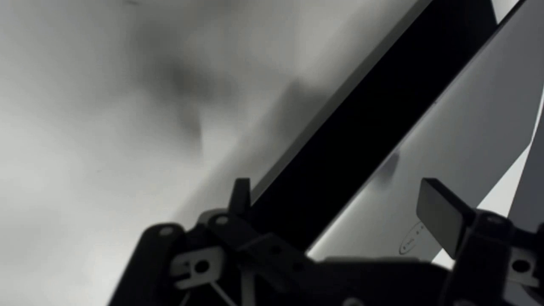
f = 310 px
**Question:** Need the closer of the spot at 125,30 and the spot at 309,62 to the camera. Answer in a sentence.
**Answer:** Between the spot at 125,30 and the spot at 309,62, the lens is nearest to the spot at 125,30.

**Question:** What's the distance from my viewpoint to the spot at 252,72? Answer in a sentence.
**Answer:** In camera coordinates, the spot at 252,72 has a depth of 16.6 cm.

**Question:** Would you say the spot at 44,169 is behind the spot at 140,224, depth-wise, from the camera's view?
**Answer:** no

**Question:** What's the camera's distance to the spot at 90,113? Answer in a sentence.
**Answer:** From the viewpoint of this photo, the spot at 90,113 is 13.5 cm away.

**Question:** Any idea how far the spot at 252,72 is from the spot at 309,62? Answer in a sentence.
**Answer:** Taking depth into account, the spot at 252,72 and the spot at 309,62 are 3.6 cm apart.

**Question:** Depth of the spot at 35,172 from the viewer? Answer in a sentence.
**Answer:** The spot at 35,172 appears at a camera distance of 13.5 cm.

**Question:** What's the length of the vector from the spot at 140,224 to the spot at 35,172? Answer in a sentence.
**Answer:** The estimated distance from the spot at 35,172 to the spot at 140,224 is 5.6 cm.

